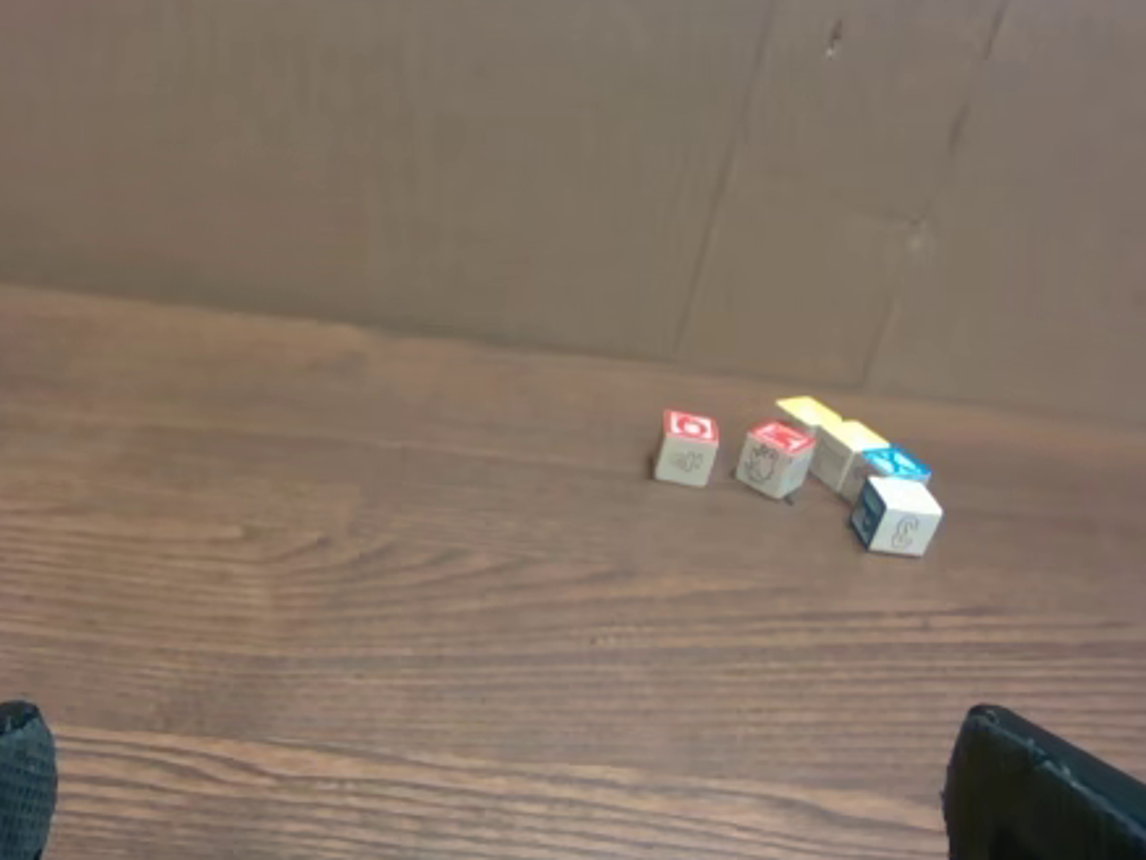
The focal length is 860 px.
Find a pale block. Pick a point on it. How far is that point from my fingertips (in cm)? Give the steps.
Where the fingertips would meet: pixel (478, 752), depth ≈ 9.5 cm
Pale block: pixel (895, 512), depth ≈ 43.5 cm
Ahead = object depth - fingertip depth = 43.5 - 9.5 = 34.0 cm
Right of the fingertips ≈ 21.0 cm
Down from the fingertips ≈ -0.2 cm
Straight-line distance = √(ahead² + right² + down²) = √(34.0² + 21.0² + (-0.2)²) = 40.0 cm
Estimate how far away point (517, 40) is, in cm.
52.6
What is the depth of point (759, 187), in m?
0.568
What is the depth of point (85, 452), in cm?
42.9
